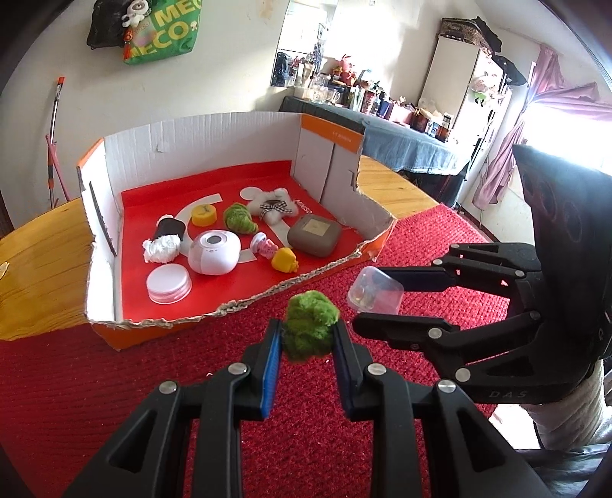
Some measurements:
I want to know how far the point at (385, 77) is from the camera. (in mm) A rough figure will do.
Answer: 1172 mm
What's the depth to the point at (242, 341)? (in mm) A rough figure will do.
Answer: 166 mm
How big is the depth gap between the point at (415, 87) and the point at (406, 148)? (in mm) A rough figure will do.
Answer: 425 mm
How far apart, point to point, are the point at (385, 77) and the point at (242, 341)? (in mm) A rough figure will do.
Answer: 1792 mm
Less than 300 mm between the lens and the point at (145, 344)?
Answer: yes
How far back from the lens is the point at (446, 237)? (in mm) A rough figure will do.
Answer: 336 mm
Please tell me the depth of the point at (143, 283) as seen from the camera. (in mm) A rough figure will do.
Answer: 174 mm
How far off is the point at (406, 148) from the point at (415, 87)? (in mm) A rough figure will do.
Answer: 1064 mm
